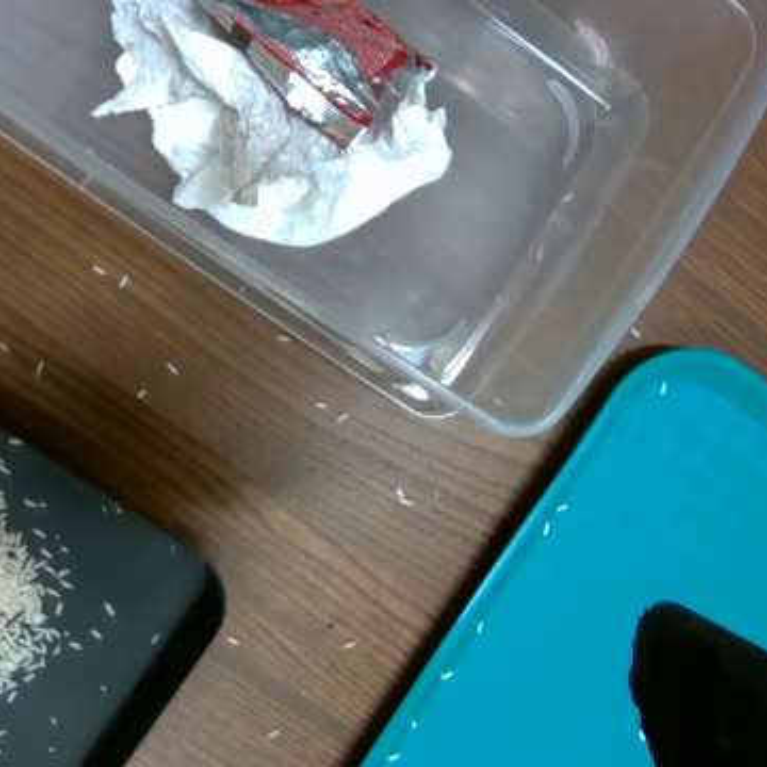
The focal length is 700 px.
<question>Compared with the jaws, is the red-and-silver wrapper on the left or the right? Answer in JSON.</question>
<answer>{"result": "right"}</answer>
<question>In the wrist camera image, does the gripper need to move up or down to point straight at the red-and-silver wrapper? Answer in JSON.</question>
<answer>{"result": "up"}</answer>
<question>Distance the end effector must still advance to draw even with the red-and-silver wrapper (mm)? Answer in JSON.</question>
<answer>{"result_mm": 223}</answer>
